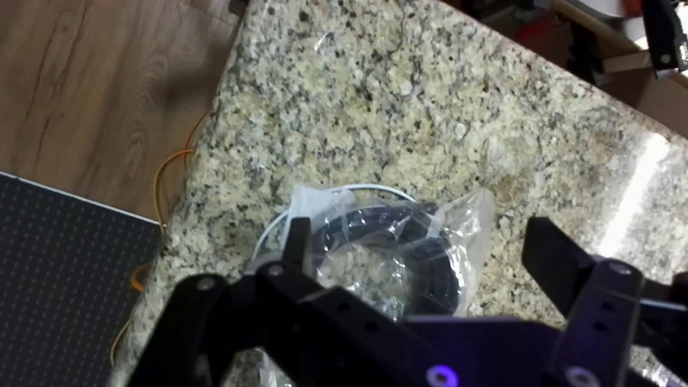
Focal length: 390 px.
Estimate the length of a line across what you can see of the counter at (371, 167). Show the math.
Actual size ≈ 41.1 cm
Edges: (181, 194), (666, 127)
Apparent size = √((666 - 181)² + (194 - 127)²) = 490 px
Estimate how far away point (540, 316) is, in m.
0.354
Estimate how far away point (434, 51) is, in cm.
29.6
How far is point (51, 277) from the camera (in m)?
1.049
